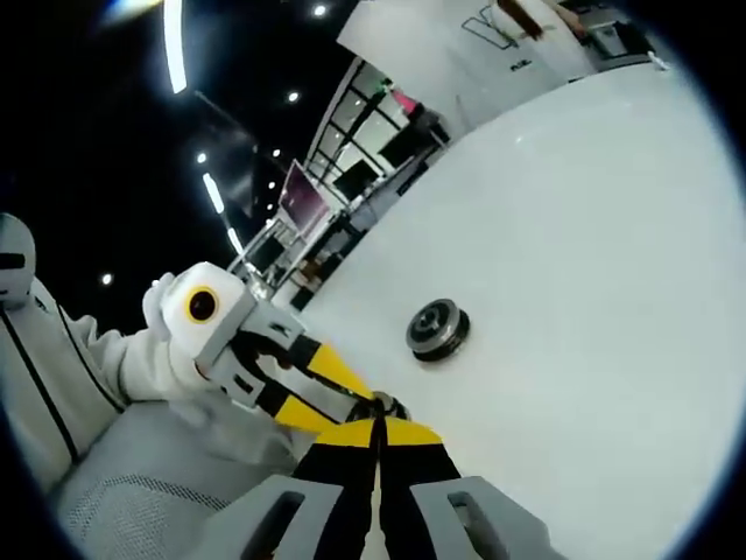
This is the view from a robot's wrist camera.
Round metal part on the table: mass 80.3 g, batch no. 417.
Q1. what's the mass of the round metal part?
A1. The round metal part has a mass of 80.3 g.

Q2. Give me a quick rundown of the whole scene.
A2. Two grippers with yellow-and-black fingers meet over a white table, around a small dark and metallic part. Another round metal part sits on the table nearby. A person in light clothing is at the left, and behind is an office-like room with monitors, desks and ceiling lights.

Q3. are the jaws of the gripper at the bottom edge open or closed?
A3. Closed, or very nearly so.

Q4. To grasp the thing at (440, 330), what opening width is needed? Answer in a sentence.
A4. The thing at (440, 330) has a width of 1.6 inches.

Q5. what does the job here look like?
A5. Handling small round metal parts with two grippers.

